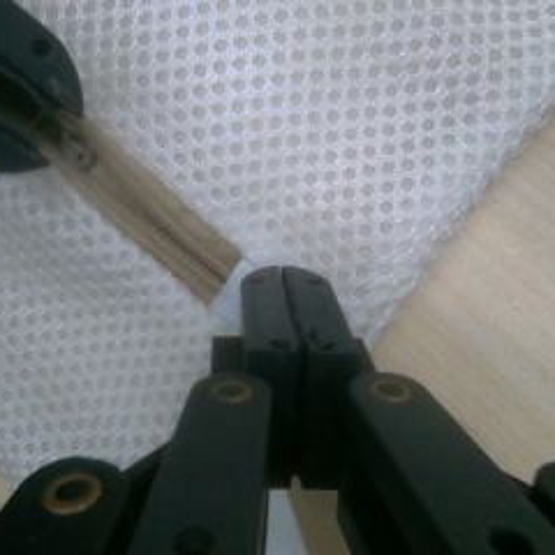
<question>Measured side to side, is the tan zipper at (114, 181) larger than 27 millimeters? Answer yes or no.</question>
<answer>no</answer>
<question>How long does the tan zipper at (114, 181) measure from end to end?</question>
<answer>Roughly 49 millimeters.</answer>
